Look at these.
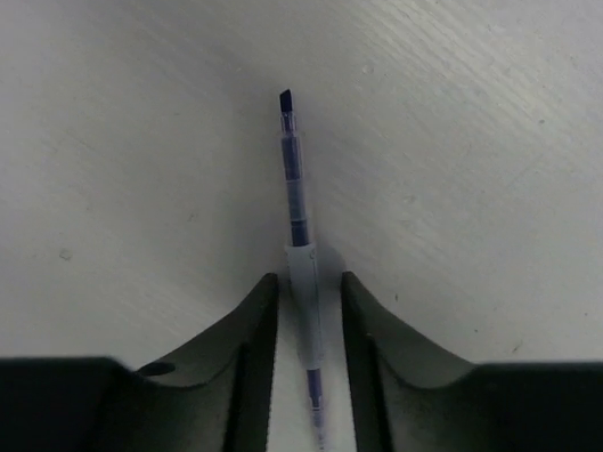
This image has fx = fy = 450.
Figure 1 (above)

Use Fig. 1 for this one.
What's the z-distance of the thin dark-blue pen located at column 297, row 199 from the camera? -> 13.4 centimetres
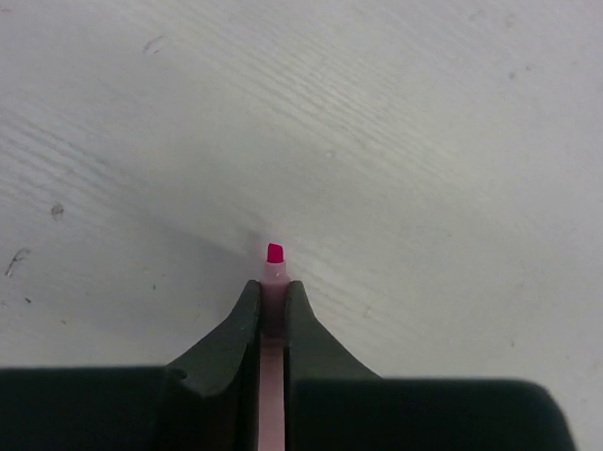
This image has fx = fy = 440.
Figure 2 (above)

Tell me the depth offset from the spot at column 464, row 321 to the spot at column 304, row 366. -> -10.5 centimetres
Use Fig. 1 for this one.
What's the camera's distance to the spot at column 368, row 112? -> 12.7 centimetres
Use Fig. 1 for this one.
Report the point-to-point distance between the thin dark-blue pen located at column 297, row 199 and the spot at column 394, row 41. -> 5.2 centimetres
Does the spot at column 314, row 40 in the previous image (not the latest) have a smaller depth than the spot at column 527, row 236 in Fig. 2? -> yes
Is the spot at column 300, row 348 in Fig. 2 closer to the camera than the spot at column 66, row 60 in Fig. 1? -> yes
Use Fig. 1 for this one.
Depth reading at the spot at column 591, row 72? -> 12.0 centimetres
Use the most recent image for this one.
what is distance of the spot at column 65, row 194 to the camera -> 14.1 centimetres
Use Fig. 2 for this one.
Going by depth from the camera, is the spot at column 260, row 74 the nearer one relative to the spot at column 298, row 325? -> no
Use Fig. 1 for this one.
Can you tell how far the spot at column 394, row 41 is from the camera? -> 11.9 centimetres
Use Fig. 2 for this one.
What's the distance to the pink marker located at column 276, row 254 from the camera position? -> 15.6 centimetres
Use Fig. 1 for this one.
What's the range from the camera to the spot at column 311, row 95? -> 12.6 centimetres
